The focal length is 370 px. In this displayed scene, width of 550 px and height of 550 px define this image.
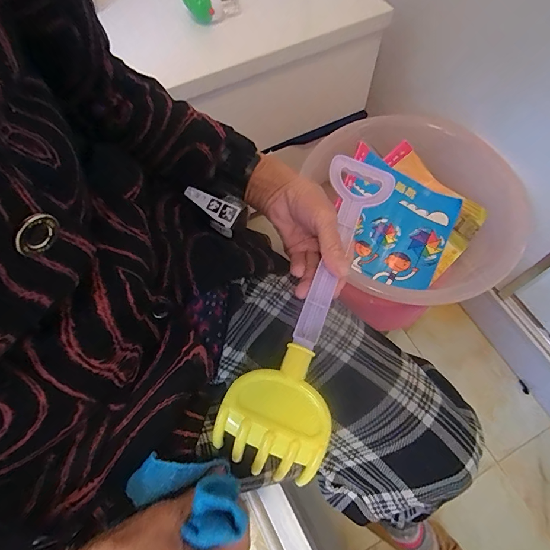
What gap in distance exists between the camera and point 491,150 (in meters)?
0.624

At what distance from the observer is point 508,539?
0.675m

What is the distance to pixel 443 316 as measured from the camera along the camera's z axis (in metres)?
0.891

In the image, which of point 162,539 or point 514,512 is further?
point 514,512

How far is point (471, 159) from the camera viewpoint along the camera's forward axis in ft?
2.111

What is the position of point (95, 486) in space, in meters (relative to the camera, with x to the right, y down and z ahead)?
(-0.138, 0.163, 0.283)

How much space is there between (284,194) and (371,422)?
0.220 m

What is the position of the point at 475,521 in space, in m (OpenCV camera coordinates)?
(0.374, 0.459, 0.685)

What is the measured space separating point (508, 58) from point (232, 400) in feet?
2.021

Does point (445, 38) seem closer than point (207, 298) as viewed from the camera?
No

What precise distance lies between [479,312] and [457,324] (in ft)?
0.206

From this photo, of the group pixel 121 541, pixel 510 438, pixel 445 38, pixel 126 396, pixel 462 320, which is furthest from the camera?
pixel 462 320

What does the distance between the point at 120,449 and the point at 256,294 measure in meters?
0.165

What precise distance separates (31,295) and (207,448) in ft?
0.683

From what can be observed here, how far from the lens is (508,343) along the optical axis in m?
0.789

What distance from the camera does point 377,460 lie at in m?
0.291

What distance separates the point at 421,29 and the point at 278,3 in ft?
1.024

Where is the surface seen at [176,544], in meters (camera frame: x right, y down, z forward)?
(-0.068, 0.185, 0.252)

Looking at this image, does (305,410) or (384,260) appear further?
(384,260)

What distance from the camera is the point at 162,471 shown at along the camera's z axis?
0.284m

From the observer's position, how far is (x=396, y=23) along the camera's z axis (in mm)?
735

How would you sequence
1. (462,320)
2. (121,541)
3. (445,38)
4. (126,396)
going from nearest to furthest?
(121,541) < (126,396) < (445,38) < (462,320)

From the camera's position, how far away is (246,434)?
284 millimetres
